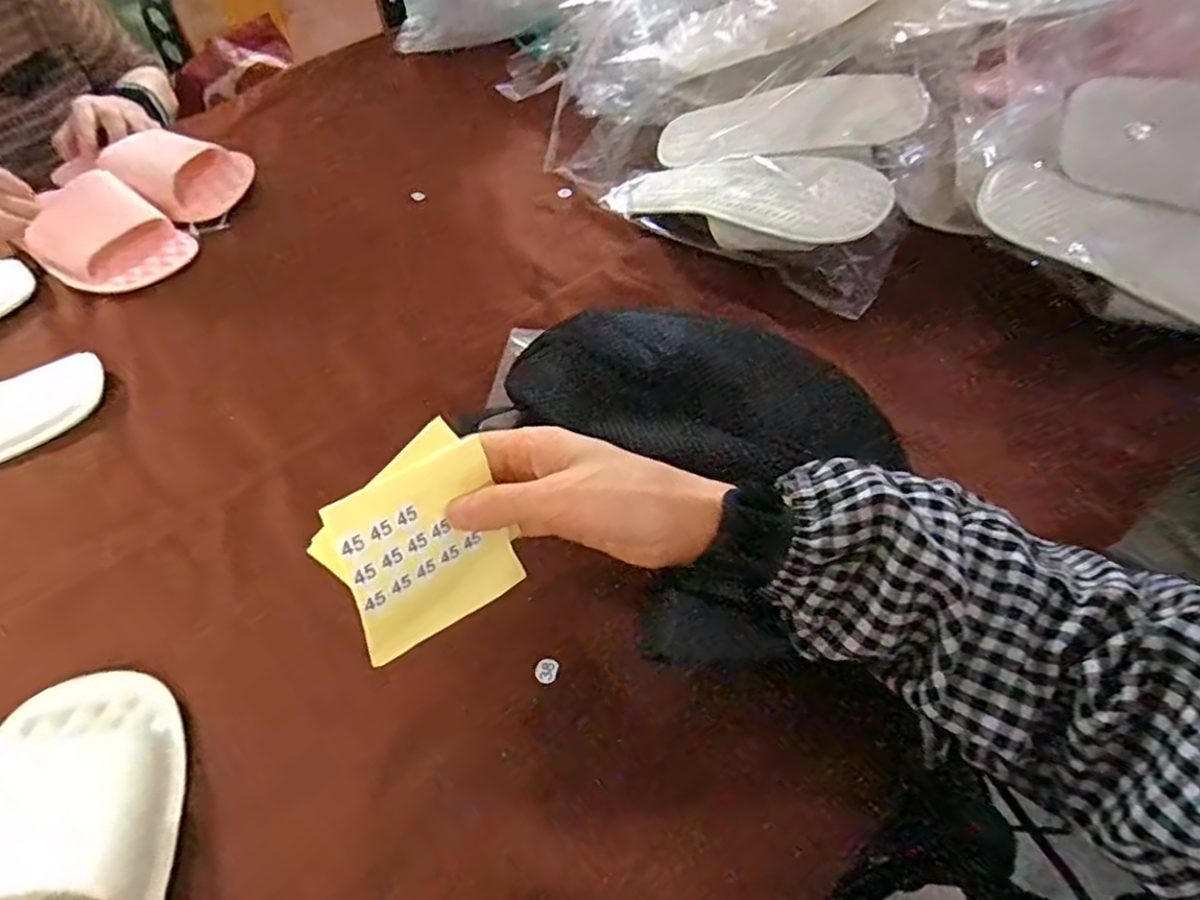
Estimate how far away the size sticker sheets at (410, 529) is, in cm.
32.7
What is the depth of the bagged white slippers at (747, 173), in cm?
59.8
